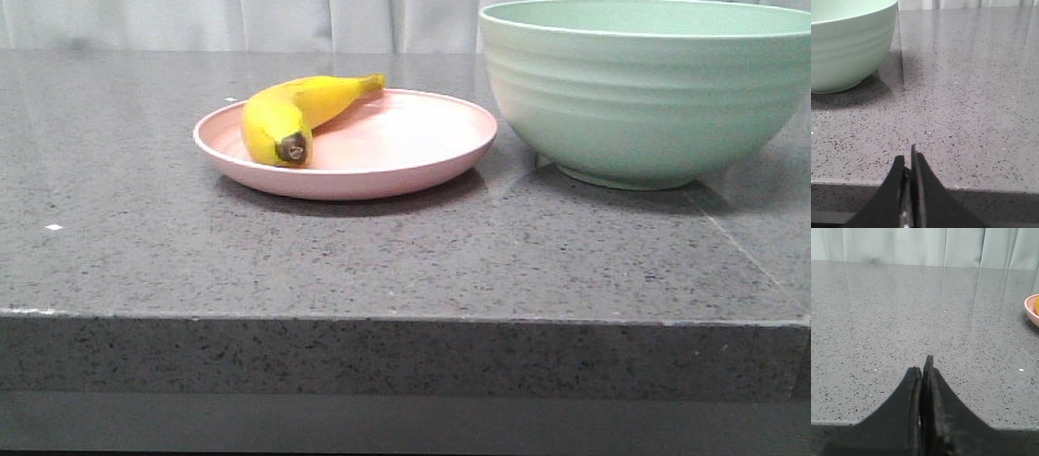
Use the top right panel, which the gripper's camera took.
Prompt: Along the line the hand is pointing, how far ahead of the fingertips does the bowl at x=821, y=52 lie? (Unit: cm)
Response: 12.4

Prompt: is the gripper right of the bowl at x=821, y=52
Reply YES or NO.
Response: YES

